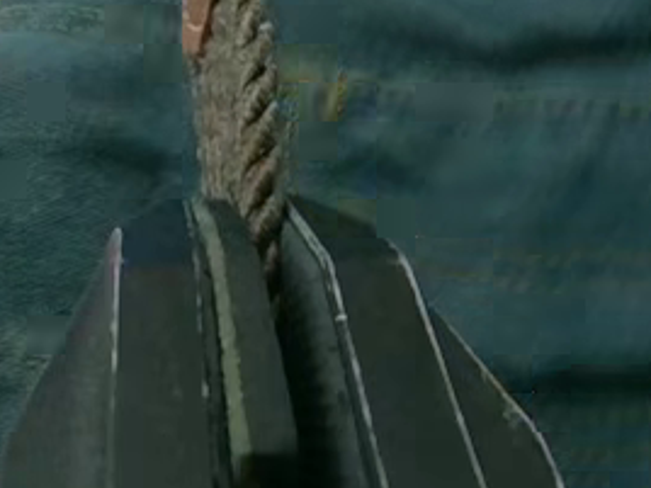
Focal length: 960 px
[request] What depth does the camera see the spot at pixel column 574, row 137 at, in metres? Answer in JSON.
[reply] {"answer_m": 0.192}
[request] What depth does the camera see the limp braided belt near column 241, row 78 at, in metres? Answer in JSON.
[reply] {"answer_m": 0.088}
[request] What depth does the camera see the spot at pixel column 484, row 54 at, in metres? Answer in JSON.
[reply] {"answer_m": 0.207}
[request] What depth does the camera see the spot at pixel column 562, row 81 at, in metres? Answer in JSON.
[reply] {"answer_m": 0.198}
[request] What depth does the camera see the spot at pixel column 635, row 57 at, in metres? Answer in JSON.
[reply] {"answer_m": 0.193}
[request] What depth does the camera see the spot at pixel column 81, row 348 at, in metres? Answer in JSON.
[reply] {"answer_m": 0.067}
